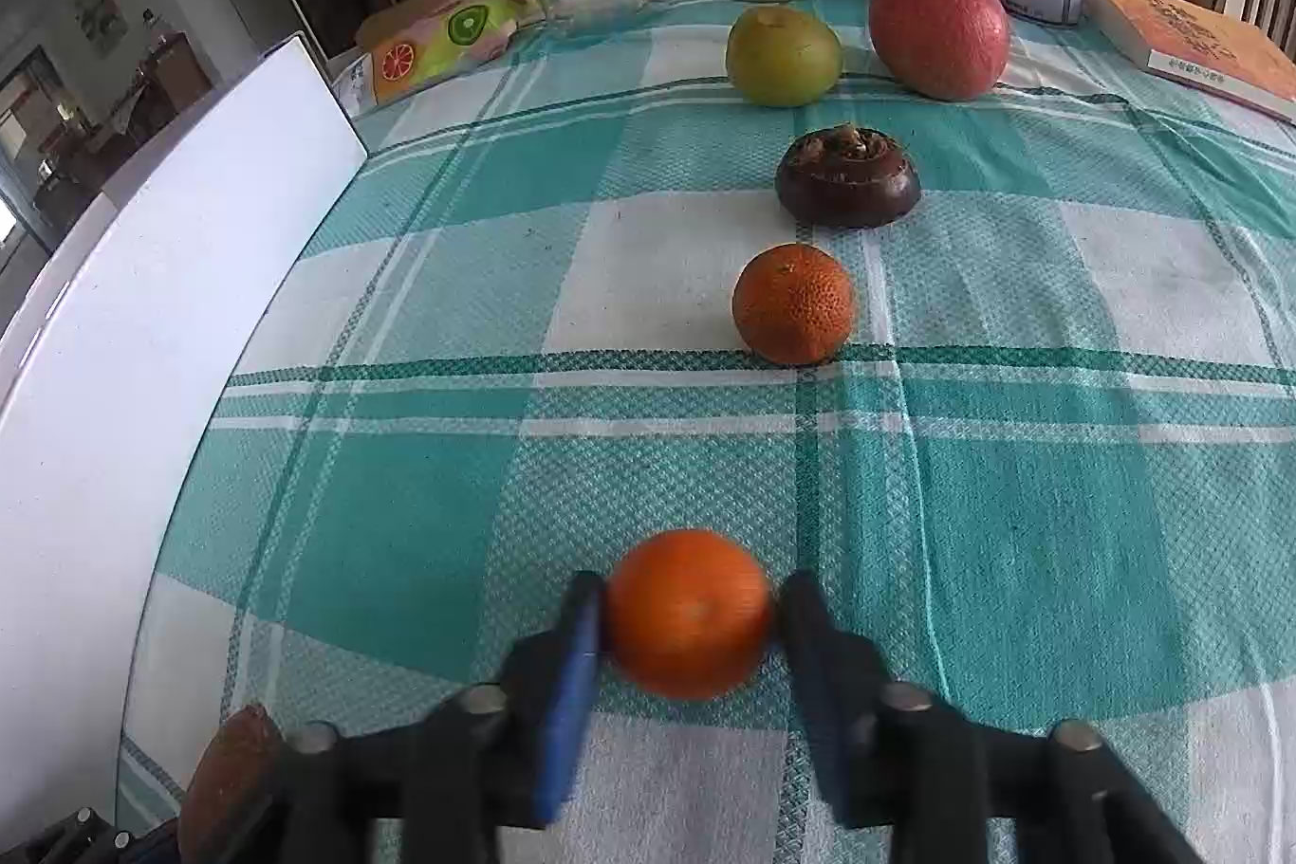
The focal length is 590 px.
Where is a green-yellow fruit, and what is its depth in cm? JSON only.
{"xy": [779, 54], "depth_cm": 19.6}
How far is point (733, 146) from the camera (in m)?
0.215
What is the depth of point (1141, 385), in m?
0.132
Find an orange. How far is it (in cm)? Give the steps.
Pixel: (690, 601)
Edges: (607, 614), (770, 614)
Size in pixels = 770 - 607 = 163 px
Real size: about 3.1 cm
Distance from the camera = focal length * real size / size in pixels = 590 * 3.1 / 163 = 11.2 cm
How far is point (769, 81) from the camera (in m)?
0.206
